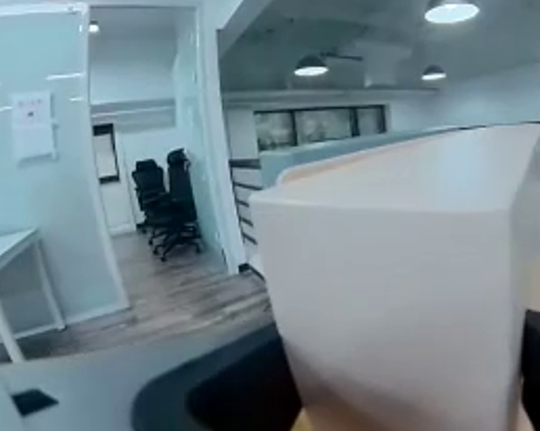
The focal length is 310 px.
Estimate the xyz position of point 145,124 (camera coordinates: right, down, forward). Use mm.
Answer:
(-2031, -1350, 5216)

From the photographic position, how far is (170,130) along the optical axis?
5356 mm

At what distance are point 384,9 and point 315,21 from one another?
1309 mm

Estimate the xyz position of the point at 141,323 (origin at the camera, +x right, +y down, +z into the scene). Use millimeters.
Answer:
(-965, 777, 2464)

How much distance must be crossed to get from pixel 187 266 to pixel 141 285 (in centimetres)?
48.8

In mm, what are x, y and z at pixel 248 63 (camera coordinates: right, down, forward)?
(-518, -2564, 5362)

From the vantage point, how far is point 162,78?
4887mm

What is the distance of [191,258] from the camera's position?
372.2cm

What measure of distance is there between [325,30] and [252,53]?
4.623ft

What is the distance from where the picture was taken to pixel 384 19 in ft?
15.781

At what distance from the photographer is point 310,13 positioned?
4688 millimetres

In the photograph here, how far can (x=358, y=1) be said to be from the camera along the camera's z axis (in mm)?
4154

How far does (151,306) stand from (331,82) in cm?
463.0

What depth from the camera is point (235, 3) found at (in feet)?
7.207

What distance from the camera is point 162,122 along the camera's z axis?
5289 millimetres

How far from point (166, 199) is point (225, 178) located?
5.165 ft

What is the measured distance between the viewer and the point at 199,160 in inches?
121.64
